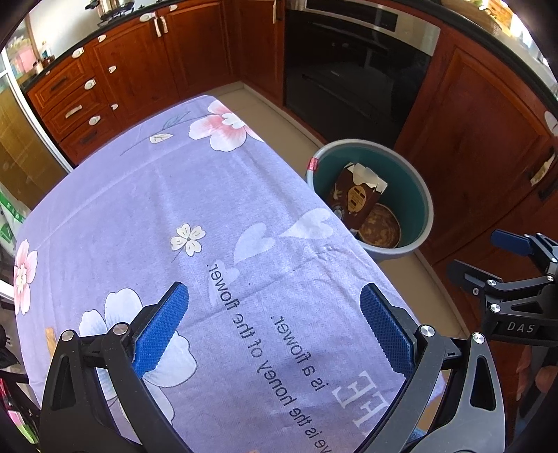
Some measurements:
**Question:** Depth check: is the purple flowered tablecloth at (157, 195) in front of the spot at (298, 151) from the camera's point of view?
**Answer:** yes

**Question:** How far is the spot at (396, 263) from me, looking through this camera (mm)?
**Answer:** approximately 699 mm

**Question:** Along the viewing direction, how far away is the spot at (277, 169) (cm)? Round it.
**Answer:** approximately 26 cm

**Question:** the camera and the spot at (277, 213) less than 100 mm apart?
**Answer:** no

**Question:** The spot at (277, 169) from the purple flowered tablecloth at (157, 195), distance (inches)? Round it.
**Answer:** approximately 6 in

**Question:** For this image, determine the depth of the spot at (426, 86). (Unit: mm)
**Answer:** approximately 328 mm

